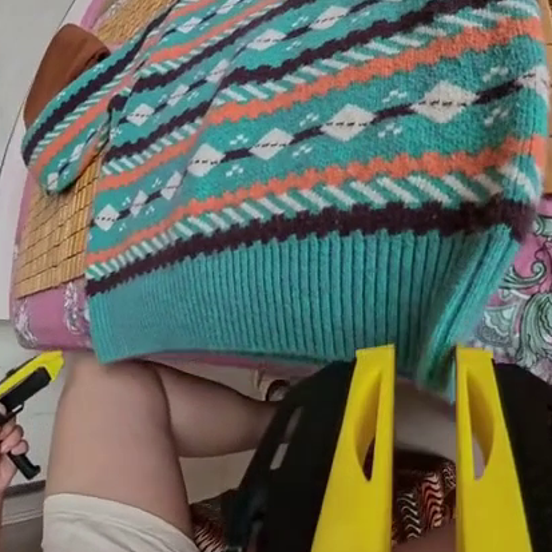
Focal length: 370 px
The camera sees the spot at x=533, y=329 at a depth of 7.9 inches.
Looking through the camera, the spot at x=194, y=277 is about 15.3 inches away.
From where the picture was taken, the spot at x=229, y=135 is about 15.0 inches away.
